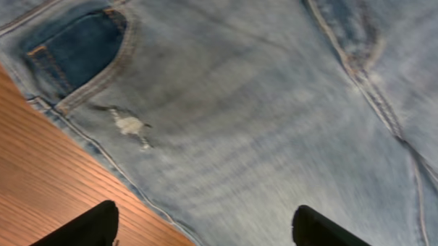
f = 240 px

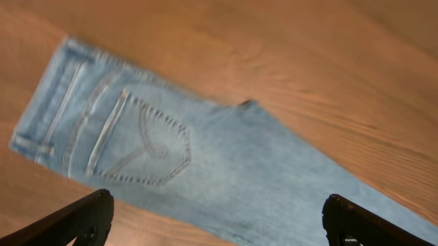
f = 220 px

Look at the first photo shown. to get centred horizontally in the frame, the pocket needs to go right.
